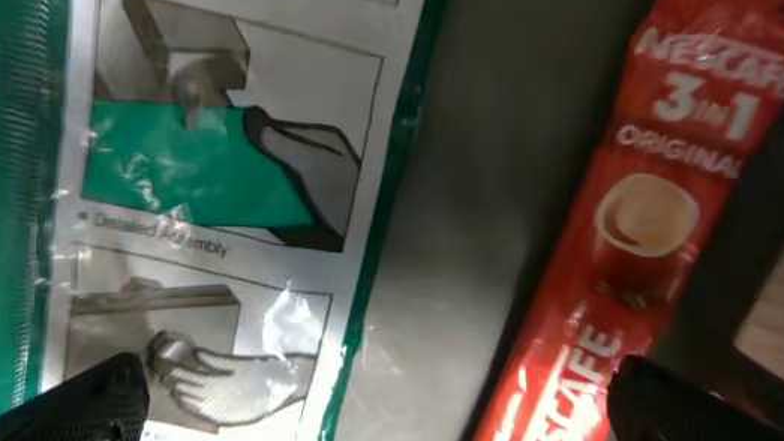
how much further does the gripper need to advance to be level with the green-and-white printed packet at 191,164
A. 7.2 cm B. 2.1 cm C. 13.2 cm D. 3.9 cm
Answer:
B
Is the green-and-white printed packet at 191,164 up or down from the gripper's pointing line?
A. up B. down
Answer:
A
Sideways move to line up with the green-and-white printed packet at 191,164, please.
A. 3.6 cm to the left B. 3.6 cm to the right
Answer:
A
